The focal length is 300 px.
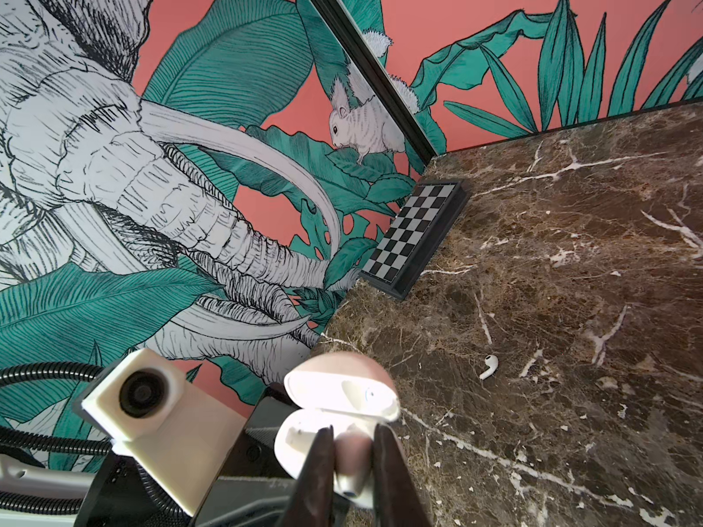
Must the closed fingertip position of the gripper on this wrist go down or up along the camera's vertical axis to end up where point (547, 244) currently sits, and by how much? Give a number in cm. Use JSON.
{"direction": "up", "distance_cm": 7.8}

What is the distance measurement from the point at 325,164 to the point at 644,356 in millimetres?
610

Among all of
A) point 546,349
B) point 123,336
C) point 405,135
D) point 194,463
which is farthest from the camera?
point 405,135

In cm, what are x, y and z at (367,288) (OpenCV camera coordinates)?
(3.6, 5.4, 66.1)

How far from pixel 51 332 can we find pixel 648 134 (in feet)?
3.101

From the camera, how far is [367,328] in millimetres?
584

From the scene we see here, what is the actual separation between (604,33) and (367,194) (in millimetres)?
477

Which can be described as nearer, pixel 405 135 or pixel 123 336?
pixel 123 336

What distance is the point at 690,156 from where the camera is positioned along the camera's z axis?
0.359 meters

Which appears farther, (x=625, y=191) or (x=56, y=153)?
(x=56, y=153)

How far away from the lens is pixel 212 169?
57.2 cm

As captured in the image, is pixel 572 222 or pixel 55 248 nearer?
pixel 572 222

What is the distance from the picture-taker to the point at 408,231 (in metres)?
0.606

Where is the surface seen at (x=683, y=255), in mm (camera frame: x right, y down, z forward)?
(346, -8, 309)

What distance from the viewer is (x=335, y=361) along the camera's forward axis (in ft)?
0.373

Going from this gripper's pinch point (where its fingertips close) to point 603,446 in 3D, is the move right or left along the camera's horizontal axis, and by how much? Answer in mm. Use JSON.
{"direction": "right", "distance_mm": 234}

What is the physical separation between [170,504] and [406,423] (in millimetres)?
307

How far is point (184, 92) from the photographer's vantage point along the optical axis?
535 mm

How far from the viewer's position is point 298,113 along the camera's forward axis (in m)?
0.647

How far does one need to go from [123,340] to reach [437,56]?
78.7 centimetres

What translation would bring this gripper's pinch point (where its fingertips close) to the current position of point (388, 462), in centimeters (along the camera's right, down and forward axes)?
(1.1, -0.7, -2.0)

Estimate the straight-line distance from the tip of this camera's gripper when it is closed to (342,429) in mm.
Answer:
15

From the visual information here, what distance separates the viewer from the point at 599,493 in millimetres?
252

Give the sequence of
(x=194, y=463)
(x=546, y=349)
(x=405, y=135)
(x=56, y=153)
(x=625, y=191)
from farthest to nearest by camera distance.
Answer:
(x=405, y=135) > (x=56, y=153) > (x=625, y=191) > (x=546, y=349) > (x=194, y=463)

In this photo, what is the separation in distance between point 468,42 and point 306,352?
691 mm

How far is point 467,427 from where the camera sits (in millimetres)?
356

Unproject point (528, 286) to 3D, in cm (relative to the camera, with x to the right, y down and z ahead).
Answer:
(24.2, 3.0, 40.4)
